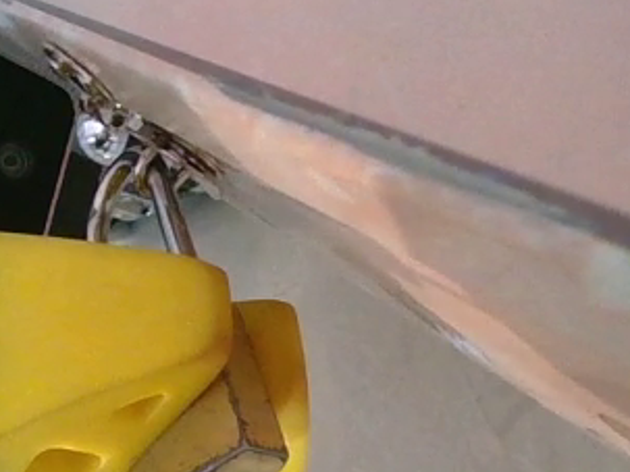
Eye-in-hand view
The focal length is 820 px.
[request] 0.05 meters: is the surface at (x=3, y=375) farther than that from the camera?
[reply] yes
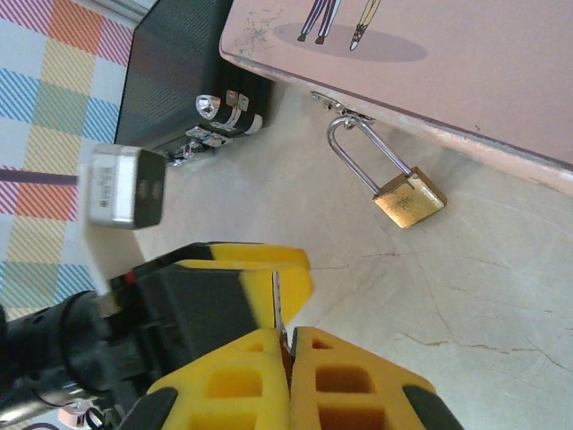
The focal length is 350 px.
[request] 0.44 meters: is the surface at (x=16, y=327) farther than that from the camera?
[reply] no
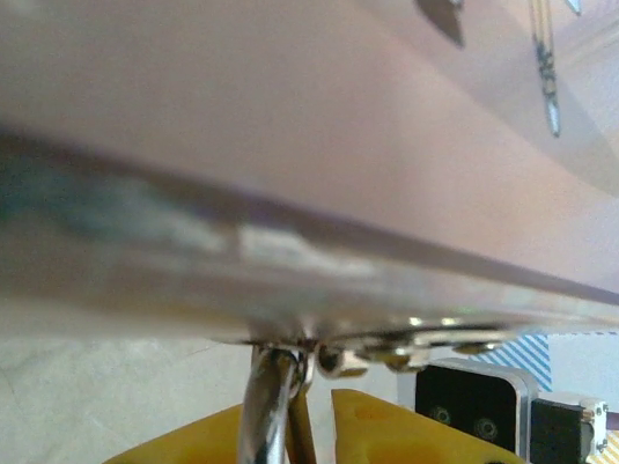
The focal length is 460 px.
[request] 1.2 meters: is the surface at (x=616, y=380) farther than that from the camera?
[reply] no
